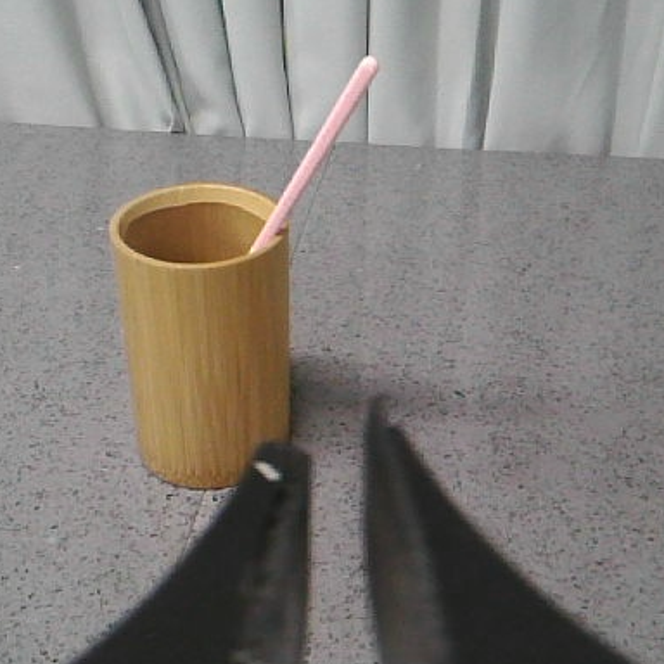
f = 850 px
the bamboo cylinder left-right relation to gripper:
left
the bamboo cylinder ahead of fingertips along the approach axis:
23.8 cm
